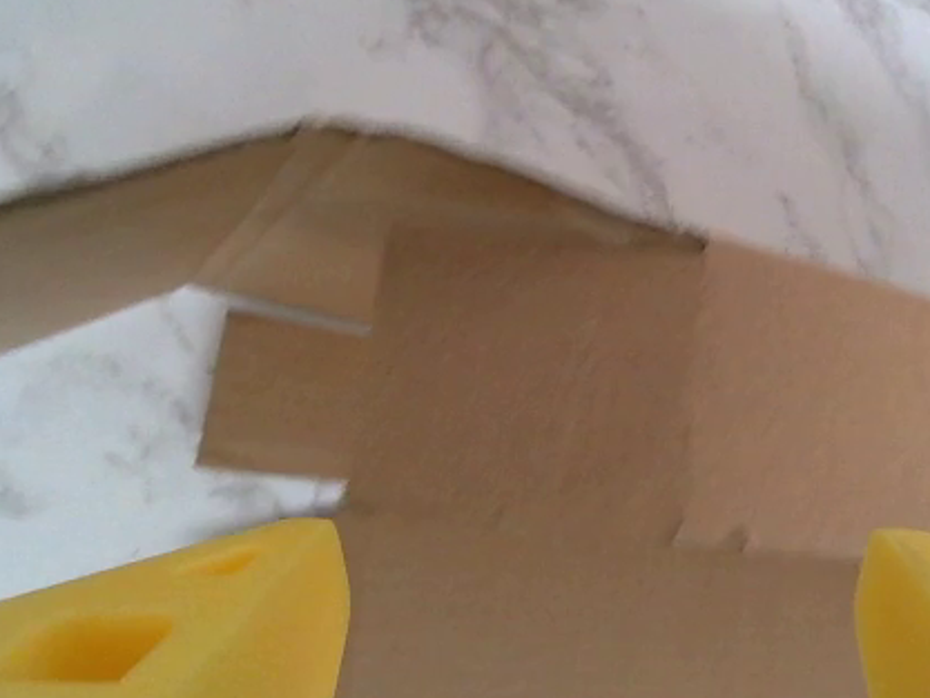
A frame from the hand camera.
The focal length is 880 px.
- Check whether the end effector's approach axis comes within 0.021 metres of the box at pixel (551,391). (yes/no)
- yes
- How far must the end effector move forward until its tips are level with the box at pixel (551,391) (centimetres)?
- 4.3 centimetres
